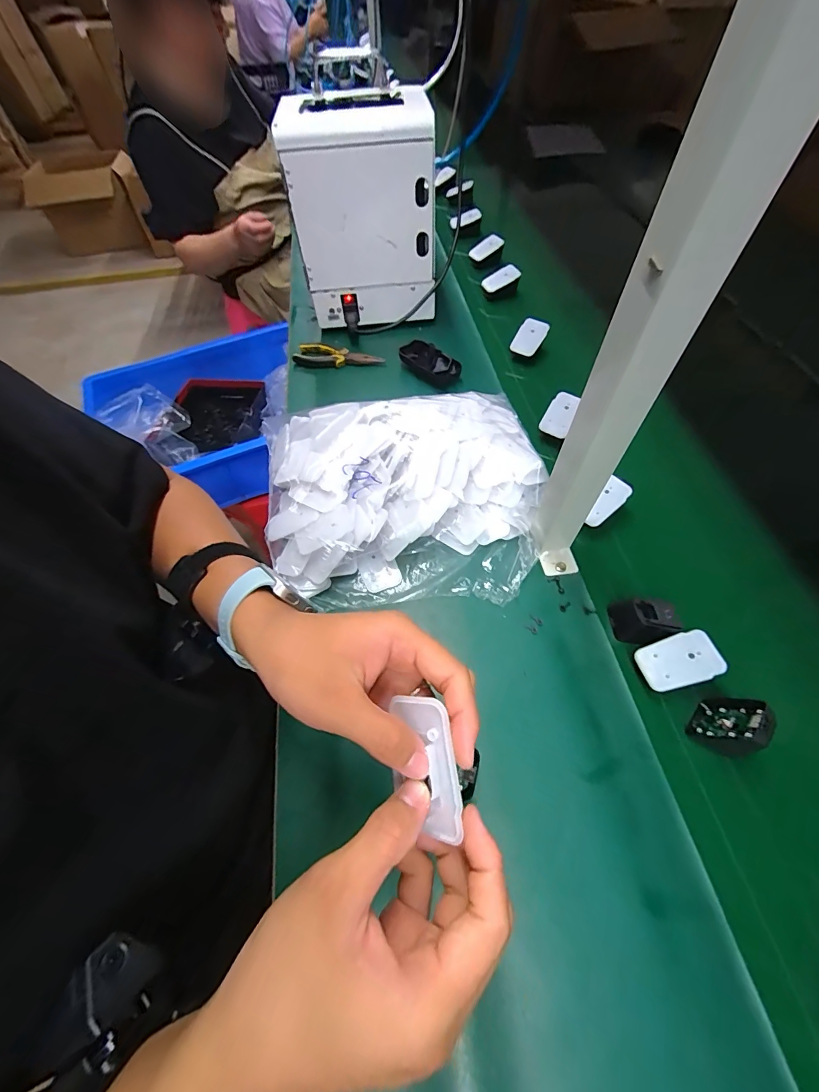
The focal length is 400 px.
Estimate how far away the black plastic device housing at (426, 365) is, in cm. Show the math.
Edge pixels: (401, 346), (455, 384)
True size ≈ 11.0 cm
Apparent size = √((455 − 401)² + (384 − 346)²) = 66 px
Depth = focal length × true size / apparent size = 400 × 11.0 / 66 = 66.7 cm
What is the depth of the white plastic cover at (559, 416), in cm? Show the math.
Edge pixels: (567, 393), (550, 437)
True size ≈ 6.8 cm
Apparent size = √((567 − 550)² + (437 − 393)²) = 47 px
Depth = focal length × true size / apparent size = 400 × 6.8 / 47 = 57.9 cm
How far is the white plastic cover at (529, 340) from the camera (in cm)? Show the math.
Edge pixels: (539, 320), (519, 356)
True size ≈ 7.1 cm
Apparent size = √((539 − 519)² + (356 − 320)²) = 41 px
Depth = focal length × true size / apparent size = 400 × 7.1 / 41 = 69.3 cm
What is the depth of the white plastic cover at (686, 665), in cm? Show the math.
Edge pixels: (642, 677), (716, 648)
True size ≈ 7.8 cm
Apparent size = √((716 − 642)² + (677 − 648)²) = 79 px
Depth = focal length × true size / apparent size = 400 × 7.8 / 79 = 39.5 cm
